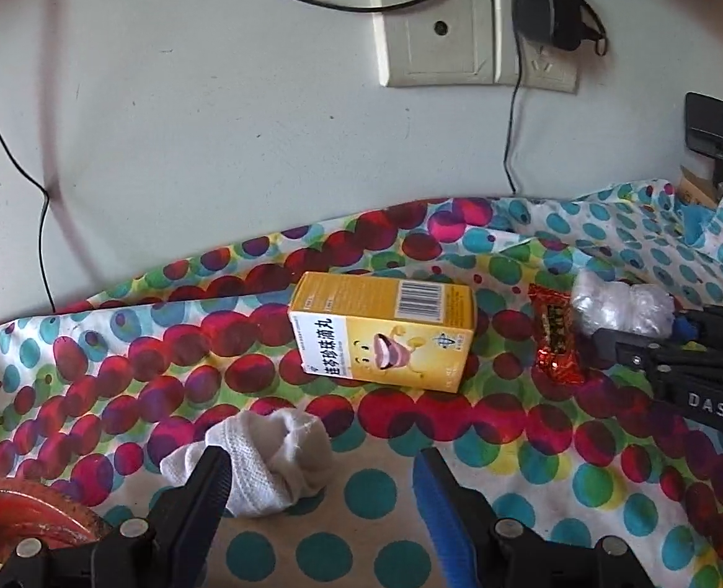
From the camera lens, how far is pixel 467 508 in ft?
0.25

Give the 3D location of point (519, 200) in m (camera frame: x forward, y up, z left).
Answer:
(0.314, 0.087, -0.142)

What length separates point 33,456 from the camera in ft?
0.55

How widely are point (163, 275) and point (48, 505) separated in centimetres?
17.9

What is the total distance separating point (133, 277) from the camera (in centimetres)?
26.5

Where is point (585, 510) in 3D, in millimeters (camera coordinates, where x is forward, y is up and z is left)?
(142, -100, -116)

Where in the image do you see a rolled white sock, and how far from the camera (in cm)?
[271,462], 13.9 cm

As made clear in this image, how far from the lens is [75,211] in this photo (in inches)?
8.44

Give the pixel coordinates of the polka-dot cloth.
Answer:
(544, 531)

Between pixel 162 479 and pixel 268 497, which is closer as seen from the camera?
pixel 268 497

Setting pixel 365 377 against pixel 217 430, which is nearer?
pixel 217 430

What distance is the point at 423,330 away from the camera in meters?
0.17

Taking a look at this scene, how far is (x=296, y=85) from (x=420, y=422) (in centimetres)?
21.5

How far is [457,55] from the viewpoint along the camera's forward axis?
0.22m

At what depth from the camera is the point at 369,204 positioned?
0.29 m

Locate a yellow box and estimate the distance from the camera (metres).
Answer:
(381,338), 0.178 metres

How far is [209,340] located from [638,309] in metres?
0.27

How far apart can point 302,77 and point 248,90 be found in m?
0.04

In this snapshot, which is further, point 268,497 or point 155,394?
point 155,394

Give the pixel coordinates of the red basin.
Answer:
[17,506]

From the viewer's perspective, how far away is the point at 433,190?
29.9cm
